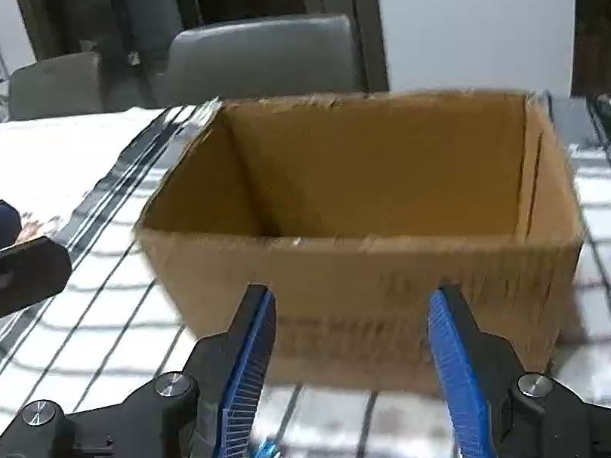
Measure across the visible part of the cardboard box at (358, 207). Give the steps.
Actual size: about 20.0 cm
Opposite edges: (355, 96), (363, 387)
Size in pixels = sqrt((363 - 355)^2 + (387 - 96)^2) = 291 px
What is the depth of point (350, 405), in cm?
29.0
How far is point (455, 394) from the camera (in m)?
0.089
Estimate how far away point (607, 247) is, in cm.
36.8
